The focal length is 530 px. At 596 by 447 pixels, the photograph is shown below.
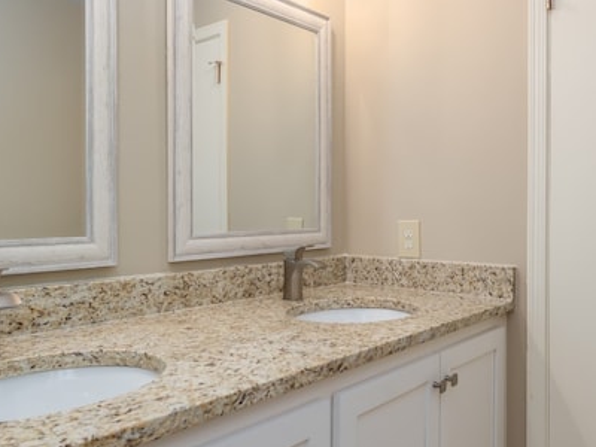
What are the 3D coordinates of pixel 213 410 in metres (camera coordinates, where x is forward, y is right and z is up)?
(0.74, -0.12, -0.26)

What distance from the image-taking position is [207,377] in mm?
830

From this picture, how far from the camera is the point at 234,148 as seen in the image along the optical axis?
1.54 meters

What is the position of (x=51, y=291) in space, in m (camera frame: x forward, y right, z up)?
(1.14, -0.52, -0.14)

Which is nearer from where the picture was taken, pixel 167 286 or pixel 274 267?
pixel 167 286

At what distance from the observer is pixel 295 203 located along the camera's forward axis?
5.70 feet

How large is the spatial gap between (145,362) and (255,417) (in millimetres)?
255

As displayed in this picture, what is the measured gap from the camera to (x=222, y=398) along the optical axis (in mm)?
752

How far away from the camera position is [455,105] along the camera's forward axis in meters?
1.62

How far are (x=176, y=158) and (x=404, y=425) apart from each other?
84 cm

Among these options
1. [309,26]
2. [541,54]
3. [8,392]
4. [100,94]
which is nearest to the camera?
[8,392]

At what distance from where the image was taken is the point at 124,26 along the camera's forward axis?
49.9 inches

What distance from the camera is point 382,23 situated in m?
1.79

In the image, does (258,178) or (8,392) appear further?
(258,178)

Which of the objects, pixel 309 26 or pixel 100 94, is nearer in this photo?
pixel 100 94

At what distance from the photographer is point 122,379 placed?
978 millimetres

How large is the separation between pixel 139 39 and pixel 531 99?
41.8 inches

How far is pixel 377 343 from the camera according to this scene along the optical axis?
105 cm

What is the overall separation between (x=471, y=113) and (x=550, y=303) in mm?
607

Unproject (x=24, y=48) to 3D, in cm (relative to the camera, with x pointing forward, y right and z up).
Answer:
(112, -56, 36)

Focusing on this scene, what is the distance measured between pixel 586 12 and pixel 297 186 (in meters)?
0.97

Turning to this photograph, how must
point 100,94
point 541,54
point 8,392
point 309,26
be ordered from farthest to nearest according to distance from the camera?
point 309,26 → point 541,54 → point 100,94 → point 8,392

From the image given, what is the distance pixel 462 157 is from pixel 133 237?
3.26ft
